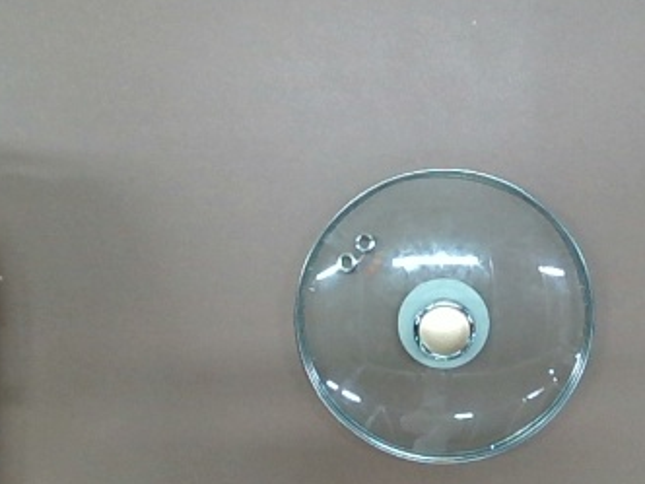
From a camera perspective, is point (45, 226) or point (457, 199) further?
point (45, 226)

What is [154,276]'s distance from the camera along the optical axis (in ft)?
2.079

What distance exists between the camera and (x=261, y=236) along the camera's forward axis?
0.622 metres

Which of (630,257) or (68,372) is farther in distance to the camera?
(68,372)

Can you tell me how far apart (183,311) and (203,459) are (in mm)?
126

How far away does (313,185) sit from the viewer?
0.614m

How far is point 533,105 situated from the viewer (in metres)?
0.591

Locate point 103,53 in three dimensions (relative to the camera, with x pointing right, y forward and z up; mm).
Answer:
(-177, 628, 154)

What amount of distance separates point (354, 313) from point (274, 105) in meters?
0.181

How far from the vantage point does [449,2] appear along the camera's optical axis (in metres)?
0.594

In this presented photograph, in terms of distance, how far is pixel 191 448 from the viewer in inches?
25.13

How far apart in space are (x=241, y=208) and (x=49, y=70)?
19.5 cm

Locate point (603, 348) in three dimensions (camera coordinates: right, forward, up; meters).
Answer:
(0.228, 0.595, -0.087)

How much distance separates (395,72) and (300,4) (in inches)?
3.69

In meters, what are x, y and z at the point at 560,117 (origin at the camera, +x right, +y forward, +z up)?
(0.190, 0.589, 0.099)

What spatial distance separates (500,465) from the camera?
61.0 cm

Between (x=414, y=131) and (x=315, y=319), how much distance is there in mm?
173

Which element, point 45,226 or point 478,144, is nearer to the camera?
point 478,144

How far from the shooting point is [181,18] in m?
0.619

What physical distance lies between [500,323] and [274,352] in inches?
7.33

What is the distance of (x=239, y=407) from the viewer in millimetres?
632
